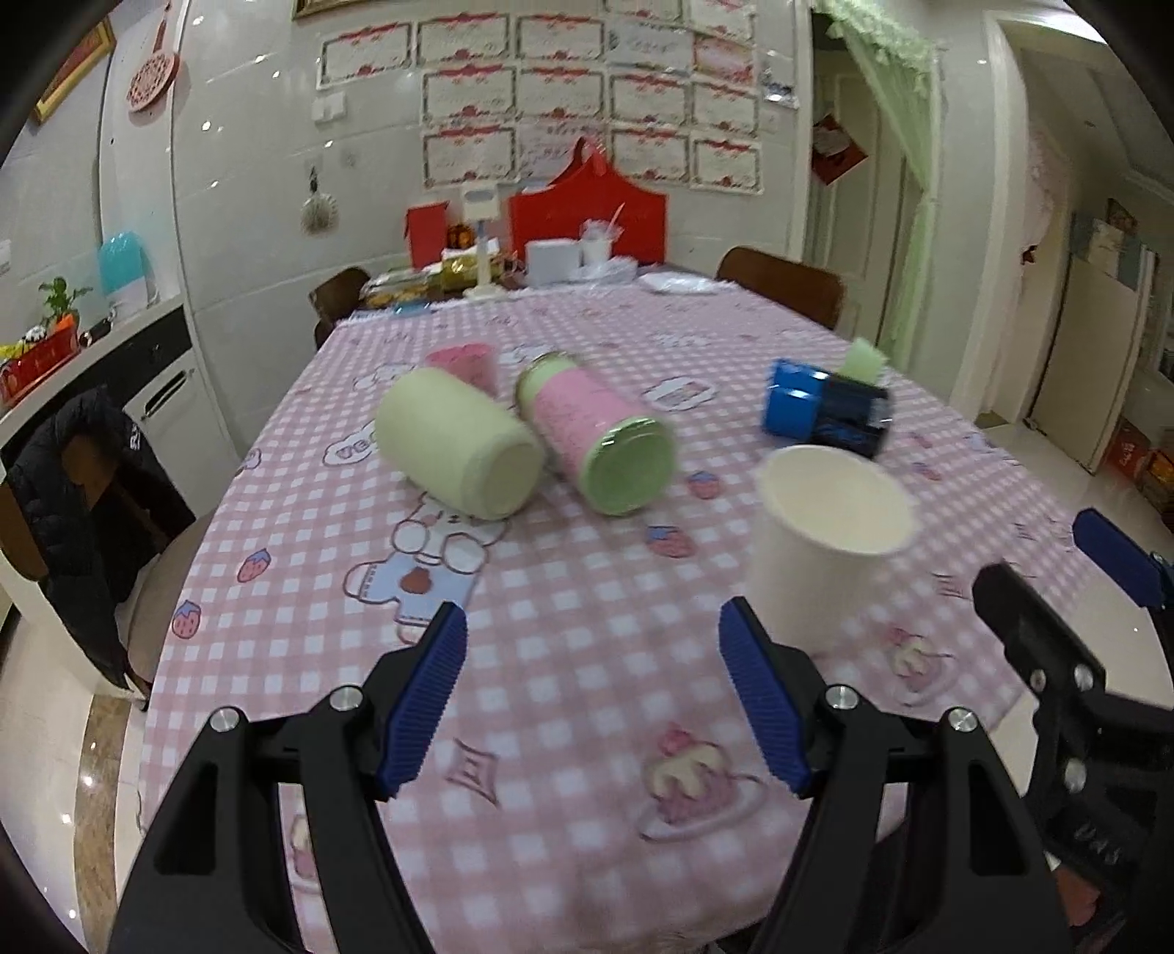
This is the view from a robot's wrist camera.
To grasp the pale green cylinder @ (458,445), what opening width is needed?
6.8 centimeters
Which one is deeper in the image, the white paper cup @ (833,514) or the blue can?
the blue can
